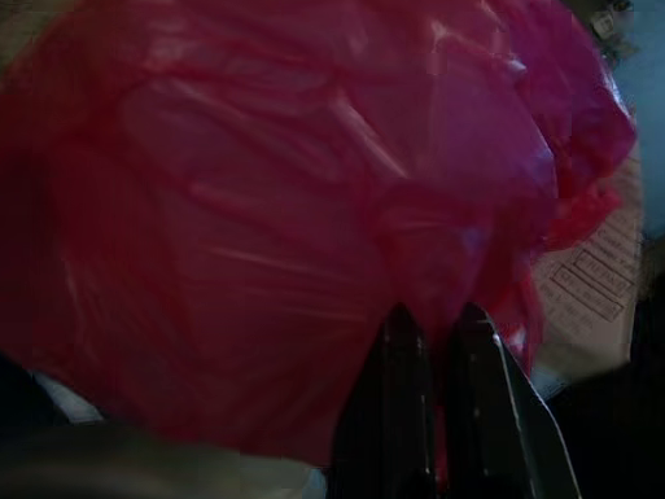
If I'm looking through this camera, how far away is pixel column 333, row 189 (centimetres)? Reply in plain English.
Around 10.9 centimetres.
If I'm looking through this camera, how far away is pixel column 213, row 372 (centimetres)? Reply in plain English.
Around 12.2 centimetres.
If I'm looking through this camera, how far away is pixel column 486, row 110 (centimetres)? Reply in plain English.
Around 11.1 centimetres.
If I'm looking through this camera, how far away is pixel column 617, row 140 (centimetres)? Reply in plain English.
Around 14.6 centimetres.
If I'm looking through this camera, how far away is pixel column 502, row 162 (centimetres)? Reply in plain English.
Around 11.0 centimetres.
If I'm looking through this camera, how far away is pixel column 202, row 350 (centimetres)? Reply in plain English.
Around 12.0 centimetres.
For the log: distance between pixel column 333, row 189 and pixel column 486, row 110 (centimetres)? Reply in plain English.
About 3.7 centimetres, straight-line.
